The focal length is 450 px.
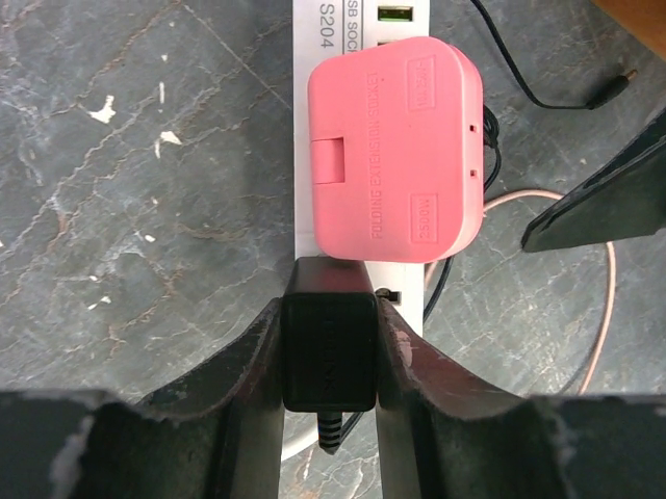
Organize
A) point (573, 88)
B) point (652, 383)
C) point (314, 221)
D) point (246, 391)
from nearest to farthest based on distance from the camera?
point (246, 391)
point (314, 221)
point (573, 88)
point (652, 383)

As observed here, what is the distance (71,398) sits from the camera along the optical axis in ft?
0.113

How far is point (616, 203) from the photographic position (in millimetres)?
172

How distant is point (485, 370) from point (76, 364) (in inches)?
8.46

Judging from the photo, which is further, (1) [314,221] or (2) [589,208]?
(2) [589,208]

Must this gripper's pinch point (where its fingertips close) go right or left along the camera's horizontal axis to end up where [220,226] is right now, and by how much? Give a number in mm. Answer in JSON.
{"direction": "left", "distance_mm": 48}

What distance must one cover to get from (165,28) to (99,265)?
0.319ft

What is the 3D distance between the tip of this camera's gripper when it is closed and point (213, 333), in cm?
8.0

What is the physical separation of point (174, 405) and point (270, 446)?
27 mm

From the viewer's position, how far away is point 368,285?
0.428ft

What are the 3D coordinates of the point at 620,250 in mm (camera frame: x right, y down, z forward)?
(182, 0, 282)

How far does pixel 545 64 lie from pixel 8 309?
0.272m

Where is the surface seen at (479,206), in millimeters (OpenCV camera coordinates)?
(42, -12, 130)

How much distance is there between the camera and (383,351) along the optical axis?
10.5cm

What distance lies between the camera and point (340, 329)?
12.1 centimetres

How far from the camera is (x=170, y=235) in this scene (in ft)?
0.623

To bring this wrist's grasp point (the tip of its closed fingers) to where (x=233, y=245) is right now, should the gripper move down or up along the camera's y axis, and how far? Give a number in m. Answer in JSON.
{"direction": "up", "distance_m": 0.021}

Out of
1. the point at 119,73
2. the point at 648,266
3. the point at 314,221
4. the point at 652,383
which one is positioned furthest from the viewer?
the point at 652,383

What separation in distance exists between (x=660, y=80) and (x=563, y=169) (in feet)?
0.274

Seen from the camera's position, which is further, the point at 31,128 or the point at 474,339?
the point at 474,339

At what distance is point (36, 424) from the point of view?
0.033 metres

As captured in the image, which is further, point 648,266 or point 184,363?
point 648,266

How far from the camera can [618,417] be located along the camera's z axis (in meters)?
0.033

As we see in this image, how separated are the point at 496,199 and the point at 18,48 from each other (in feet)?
0.721

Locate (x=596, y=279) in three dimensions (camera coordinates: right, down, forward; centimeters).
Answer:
(16.6, 1.9, 28.0)

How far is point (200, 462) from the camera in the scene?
5.2cm

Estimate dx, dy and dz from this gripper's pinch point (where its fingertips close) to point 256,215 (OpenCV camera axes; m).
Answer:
(-0.033, -0.034, 0.051)
